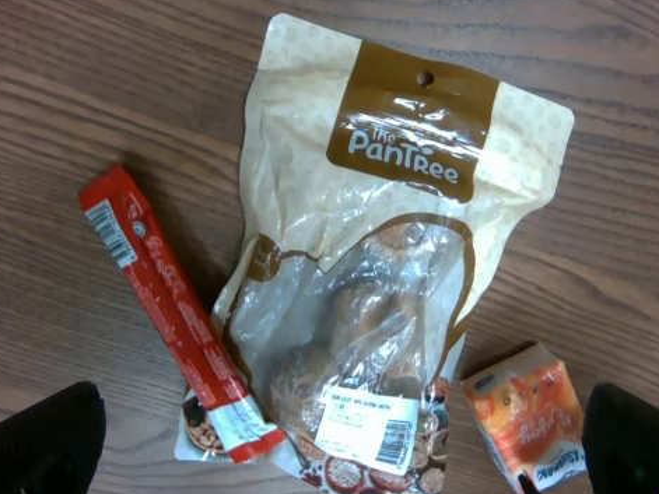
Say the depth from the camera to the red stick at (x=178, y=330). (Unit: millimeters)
approx. 221 millimeters
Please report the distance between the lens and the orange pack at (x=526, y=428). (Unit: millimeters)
approx. 241 millimeters
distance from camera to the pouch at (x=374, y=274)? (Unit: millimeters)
approx. 214 millimeters
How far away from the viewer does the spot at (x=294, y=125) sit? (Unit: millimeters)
approx. 206 millimeters
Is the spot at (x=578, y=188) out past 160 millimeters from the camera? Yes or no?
yes
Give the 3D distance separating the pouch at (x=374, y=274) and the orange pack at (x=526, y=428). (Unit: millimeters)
approx. 124 millimeters
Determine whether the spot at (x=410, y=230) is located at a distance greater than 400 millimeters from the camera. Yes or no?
no
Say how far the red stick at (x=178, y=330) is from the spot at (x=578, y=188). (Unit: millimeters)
approx. 220 millimeters
